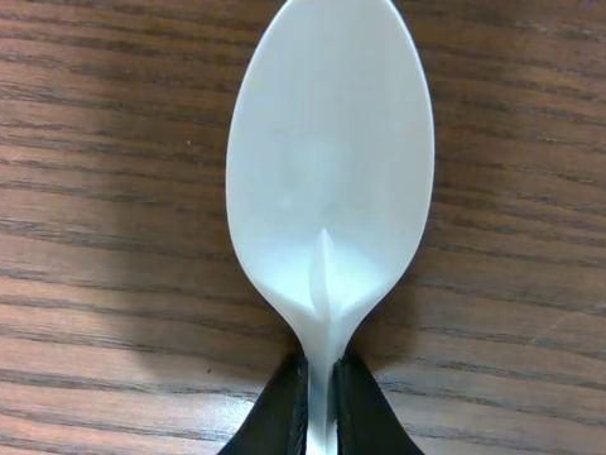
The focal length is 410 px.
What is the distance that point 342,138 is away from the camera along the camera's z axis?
79 mm

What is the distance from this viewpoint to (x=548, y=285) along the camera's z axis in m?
0.090

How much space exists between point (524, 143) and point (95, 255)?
3.74 inches

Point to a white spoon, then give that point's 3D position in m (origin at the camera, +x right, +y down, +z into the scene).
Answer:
[327,164], at (0.005, -0.012, 0.080)

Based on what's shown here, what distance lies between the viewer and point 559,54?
0.078 m

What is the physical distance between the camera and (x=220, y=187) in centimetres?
8.7

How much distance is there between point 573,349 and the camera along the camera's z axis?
0.094 meters

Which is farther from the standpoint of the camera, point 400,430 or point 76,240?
point 76,240

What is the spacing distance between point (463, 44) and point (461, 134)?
1.7 cm

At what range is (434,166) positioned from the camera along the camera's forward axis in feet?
0.277

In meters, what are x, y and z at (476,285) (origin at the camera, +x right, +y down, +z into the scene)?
(0.039, 0.013, 0.091)

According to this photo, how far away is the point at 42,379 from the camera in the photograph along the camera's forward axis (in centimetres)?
10.1

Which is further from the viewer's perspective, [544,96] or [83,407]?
[83,407]

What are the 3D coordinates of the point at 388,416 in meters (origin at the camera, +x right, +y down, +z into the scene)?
(0.013, 0.029, 0.063)

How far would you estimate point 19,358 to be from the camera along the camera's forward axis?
0.100m

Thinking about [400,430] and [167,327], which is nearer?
[400,430]

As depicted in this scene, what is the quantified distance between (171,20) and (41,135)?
3.6cm

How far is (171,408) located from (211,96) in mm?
75
